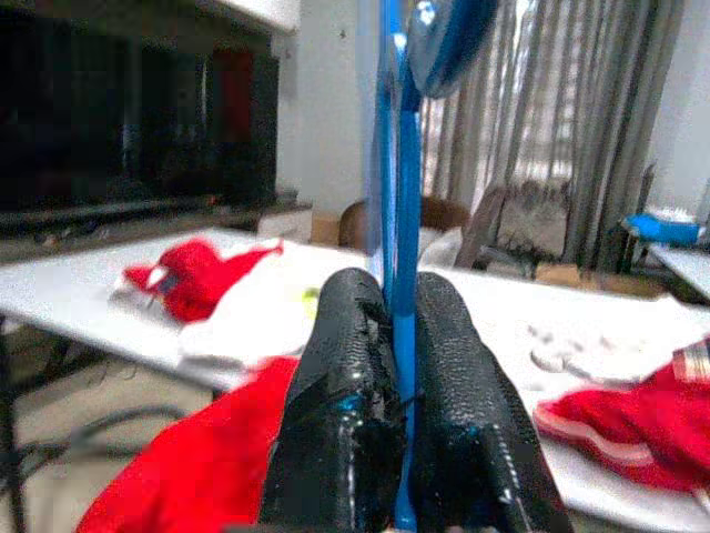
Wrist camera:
Which one is less deep in the scene, the spot at (614,439) or the spot at (412,501)?
The spot at (412,501)

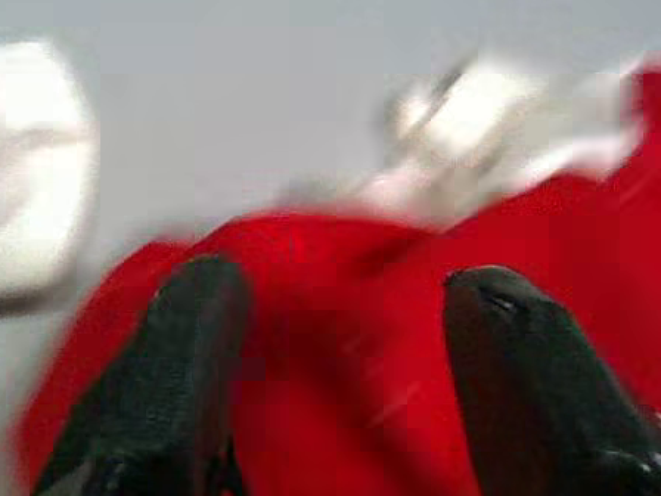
Which one is less deep in the scene, the spot at (106,419) or the spot at (347,101)?
The spot at (106,419)

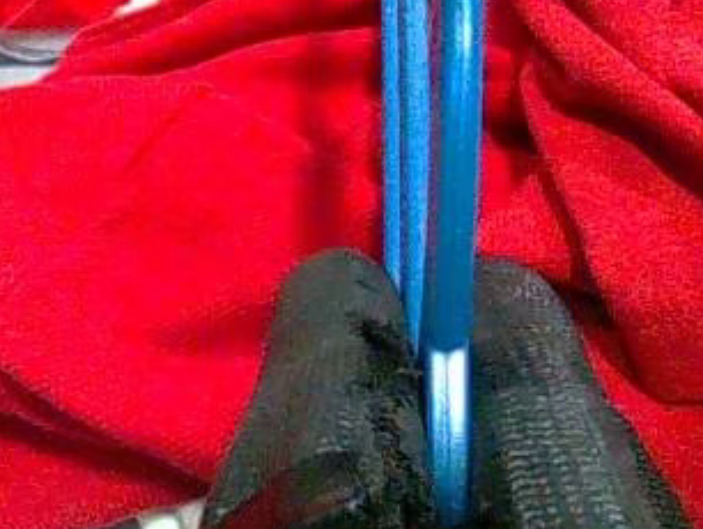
Which one is less deep in the scene, the spot at (518,100) or the spot at (403,382)?
The spot at (403,382)

